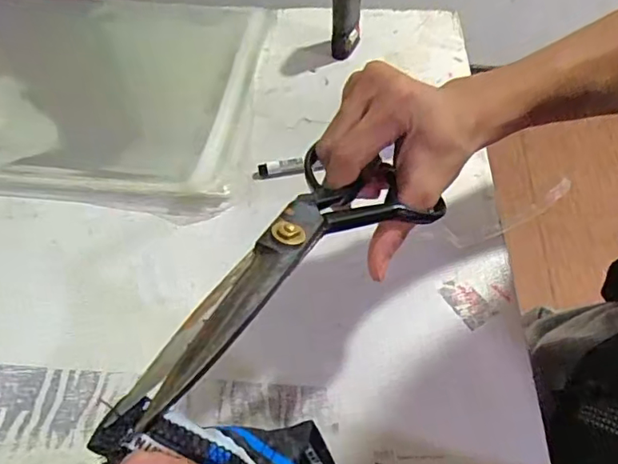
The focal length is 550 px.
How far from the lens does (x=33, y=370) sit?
0.390 meters

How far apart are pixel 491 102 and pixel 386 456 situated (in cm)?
23.6

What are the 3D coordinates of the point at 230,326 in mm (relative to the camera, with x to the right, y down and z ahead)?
(-29, 37, 207)

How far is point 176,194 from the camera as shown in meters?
0.472

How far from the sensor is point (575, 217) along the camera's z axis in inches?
59.71

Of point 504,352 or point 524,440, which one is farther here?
point 504,352

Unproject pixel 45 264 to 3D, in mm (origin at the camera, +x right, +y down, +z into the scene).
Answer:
(-203, 28, 440)

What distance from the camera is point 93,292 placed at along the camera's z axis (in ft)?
1.403

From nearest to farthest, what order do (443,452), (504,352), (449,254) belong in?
(443,452) < (504,352) < (449,254)

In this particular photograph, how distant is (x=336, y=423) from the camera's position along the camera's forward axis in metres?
0.355

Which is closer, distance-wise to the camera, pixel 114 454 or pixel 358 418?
pixel 114 454

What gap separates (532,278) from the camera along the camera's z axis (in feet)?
5.084

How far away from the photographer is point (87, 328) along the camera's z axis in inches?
16.05

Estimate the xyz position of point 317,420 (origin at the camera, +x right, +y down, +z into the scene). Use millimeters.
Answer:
(8, 129, 358)

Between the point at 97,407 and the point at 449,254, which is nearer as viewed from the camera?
the point at 97,407

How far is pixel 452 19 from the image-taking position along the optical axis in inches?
23.96

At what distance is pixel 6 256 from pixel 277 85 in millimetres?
289

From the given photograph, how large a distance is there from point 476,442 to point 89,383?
26.9 centimetres

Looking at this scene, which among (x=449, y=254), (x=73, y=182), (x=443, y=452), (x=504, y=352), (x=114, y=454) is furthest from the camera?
(x=73, y=182)

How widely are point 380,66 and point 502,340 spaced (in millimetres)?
211

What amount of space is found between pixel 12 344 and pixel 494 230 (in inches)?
14.98

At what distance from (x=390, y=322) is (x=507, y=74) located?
0.617 ft

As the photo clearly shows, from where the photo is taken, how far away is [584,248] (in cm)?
154.0
